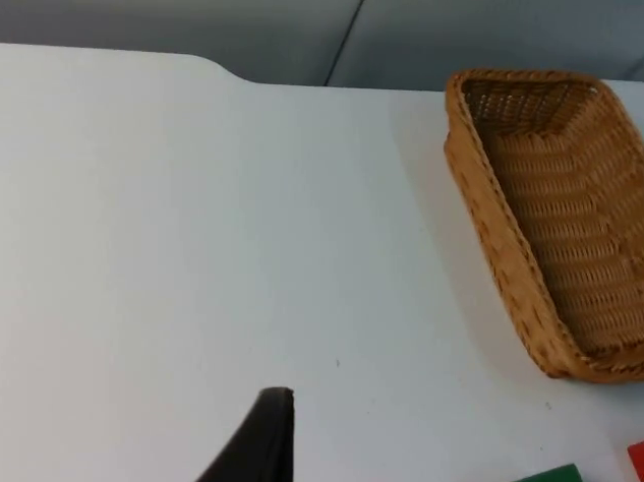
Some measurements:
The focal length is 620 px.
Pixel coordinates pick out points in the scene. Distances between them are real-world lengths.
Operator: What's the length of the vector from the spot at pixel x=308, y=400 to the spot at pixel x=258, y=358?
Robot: 1.8 inches.
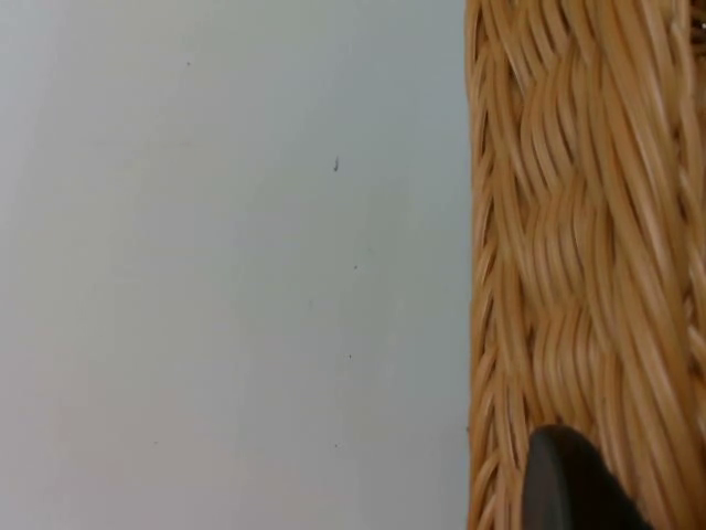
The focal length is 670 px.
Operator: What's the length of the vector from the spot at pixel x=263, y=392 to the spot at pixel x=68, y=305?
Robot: 3.0 inches.
